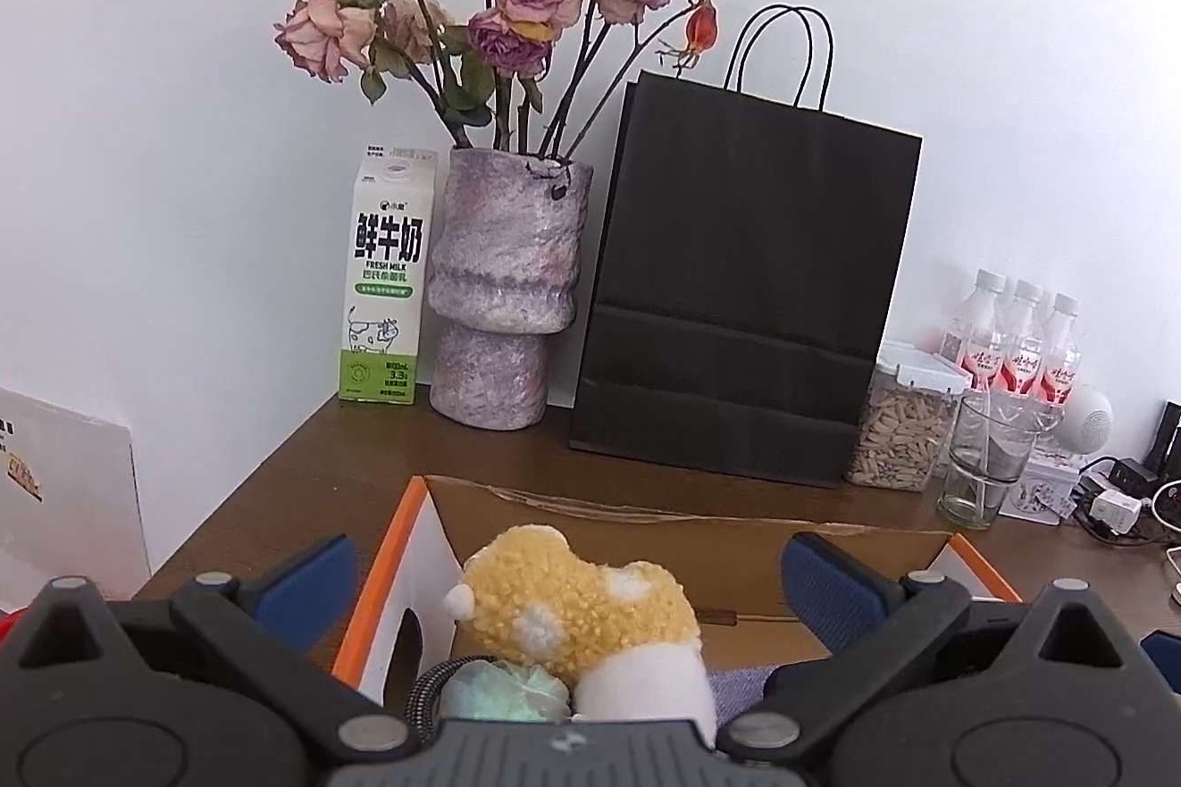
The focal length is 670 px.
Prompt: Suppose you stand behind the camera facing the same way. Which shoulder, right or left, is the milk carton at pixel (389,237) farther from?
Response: right

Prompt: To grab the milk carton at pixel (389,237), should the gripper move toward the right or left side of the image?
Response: left

